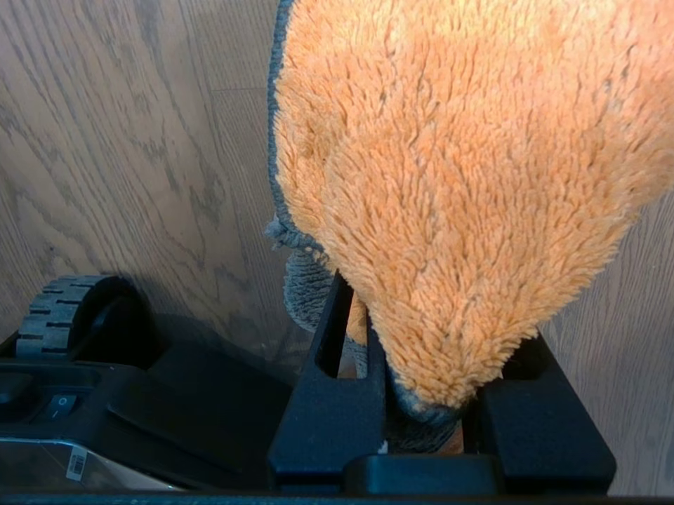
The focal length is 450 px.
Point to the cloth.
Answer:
[476, 176]

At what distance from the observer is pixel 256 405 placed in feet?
1.509

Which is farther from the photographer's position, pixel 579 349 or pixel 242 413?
pixel 579 349

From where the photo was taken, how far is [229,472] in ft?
1.212

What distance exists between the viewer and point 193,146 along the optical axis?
467 mm

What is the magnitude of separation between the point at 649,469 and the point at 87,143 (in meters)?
0.813

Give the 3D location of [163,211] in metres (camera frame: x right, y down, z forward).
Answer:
(-0.186, -0.045, 0.506)

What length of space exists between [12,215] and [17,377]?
0.239 m

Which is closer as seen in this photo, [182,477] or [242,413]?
[182,477]

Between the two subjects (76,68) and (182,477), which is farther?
(76,68)

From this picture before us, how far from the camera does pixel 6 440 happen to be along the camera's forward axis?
12.92 inches

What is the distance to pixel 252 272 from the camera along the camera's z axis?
1.733 ft

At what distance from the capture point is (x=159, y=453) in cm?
34.9

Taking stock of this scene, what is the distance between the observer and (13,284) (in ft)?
1.894

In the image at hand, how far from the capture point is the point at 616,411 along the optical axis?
55.1 cm

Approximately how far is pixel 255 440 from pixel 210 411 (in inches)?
1.87

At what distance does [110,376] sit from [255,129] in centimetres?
25.3

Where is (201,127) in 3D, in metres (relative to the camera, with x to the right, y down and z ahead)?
(-0.133, -0.124, 0.456)
